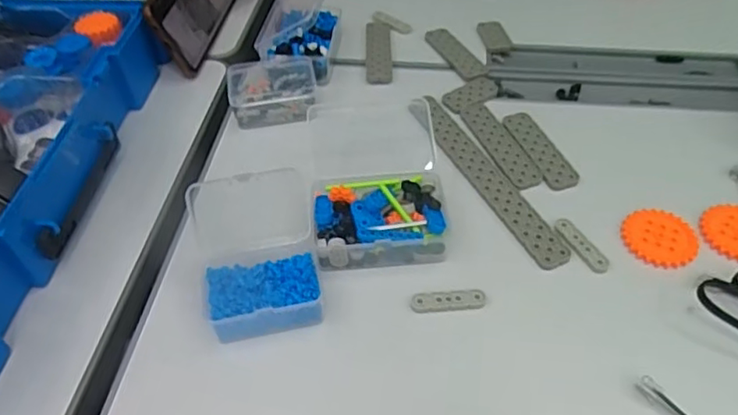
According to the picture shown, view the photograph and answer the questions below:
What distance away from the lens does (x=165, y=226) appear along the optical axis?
44.3cm

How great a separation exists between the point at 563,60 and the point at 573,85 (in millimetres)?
44

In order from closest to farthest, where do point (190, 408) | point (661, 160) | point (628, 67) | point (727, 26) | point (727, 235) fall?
point (190, 408), point (727, 235), point (661, 160), point (628, 67), point (727, 26)

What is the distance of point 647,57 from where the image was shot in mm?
577

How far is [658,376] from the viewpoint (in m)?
0.358

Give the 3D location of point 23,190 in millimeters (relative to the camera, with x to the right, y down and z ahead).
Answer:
(-222, -11, 383)

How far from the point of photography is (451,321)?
0.389 metres

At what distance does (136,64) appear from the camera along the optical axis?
1.719 ft

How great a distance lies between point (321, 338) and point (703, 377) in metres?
0.233

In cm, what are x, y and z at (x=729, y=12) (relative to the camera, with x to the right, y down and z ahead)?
(40.3, -21.8, 66.6)

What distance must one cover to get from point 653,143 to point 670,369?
0.205 metres

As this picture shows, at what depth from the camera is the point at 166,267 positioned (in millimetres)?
425

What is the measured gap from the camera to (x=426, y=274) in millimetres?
408

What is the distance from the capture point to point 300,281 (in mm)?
383

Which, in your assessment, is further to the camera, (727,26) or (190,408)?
(727,26)

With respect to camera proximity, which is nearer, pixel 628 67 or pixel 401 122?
pixel 401 122

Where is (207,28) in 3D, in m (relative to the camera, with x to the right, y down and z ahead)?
(-0.164, -0.181, 0.604)

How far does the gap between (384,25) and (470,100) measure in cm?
14.7

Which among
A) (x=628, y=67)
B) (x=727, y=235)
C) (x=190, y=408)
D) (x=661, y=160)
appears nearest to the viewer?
(x=190, y=408)

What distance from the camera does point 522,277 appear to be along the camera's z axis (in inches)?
15.95

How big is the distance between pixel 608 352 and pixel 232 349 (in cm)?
23.5

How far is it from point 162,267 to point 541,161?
0.980 ft
